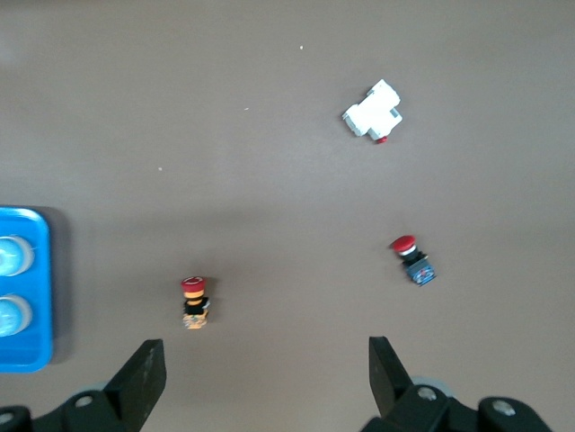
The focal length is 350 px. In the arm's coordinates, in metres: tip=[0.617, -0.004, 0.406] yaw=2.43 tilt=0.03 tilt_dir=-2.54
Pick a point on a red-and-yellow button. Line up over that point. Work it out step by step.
Red-and-yellow button: pixel (194, 301)
Where the gripper would land: (278, 231)
Gap right in the picture ≈ -0.135 m
Gap up in the picture ≈ -0.106 m
Picture right, in the arm's axes = (cos(yaw), sin(yaw)) = (cos(2.43), sin(2.43)) = (-0.757, 0.653)
Picture up, in the arm's axes = (-sin(yaw), cos(yaw)) = (-0.653, -0.757)
Move = gap right * picture right + gap up * picture up = -0.135 * (-0.757, 0.653) + (-0.106) * (-0.653, -0.757) = (0.171, -0.008) m
Goal = tip + move = (0.617, -0.004) + (0.171, -0.008) = (0.788, -0.012) m
Length of the move = sqrt(0.171^2 + (-0.008)^2) = 0.171 m
Lined up before moving (within 0.02 m)? 0.171 >= 0.02, so no
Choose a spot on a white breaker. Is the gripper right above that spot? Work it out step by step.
White breaker: pixel (373, 111)
Where the gripper would land: (278, 231)
Gap right in the picture ≈ 0.144 m
Gap up in the picture ≈ 0.184 m
Picture right, in the arm's axes = (cos(yaw), sin(yaw)) = (cos(2.43), sin(2.43)) = (-0.757, 0.653)
Picture up, in the arm's axes = (-sin(yaw), cos(yaw)) = (-0.653, -0.757)
Move = gap right * picture right + gap up * picture up = 0.144 * (-0.757, 0.653) + 0.184 * (-0.653, -0.757) = (-0.229, -0.045) m
Goal = tip + move = (0.617, -0.004) + (-0.229, -0.045) = (0.388, -0.049) m
Length of the move = sqrt((-0.229)^2 + (-0.045)^2) = 0.233 m
Lined up (within 0.02 m)? 0.233 >= 0.02, so no
